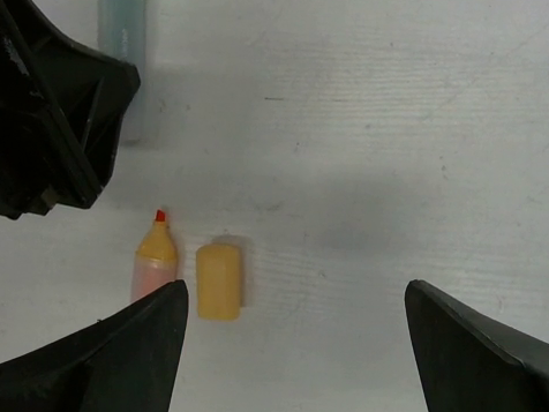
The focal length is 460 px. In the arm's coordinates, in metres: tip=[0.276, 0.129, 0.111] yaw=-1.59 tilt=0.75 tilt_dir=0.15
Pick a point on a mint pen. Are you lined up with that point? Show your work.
Mint pen: at (125, 35)
Going straight down, the gripper lands at: (326, 228)
Offset right in the image ~ -0.105 m
Offset up in the image ~ 0.102 m
Image right, in the arm's axes = (cos(yaw), sin(yaw)) = (cos(-1.59), sin(-1.59)) = (-0.019, -1.000)
Image up, in the arm's axes = (-sin(yaw), cos(yaw)) = (1.000, -0.019)
Move = offset right * image right + offset up * image up = -0.105 * (-0.019, -1.000) + 0.102 * (1.000, -0.019) = (0.104, 0.103) m
Goal = tip + move = (0.276, 0.129) + (0.104, 0.103) = (0.380, 0.232) m
Distance to move = sqrt(0.104**2 + 0.103**2) = 0.146 m
Lined up (within 0.02 m)? 0.146 >= 0.02, so no
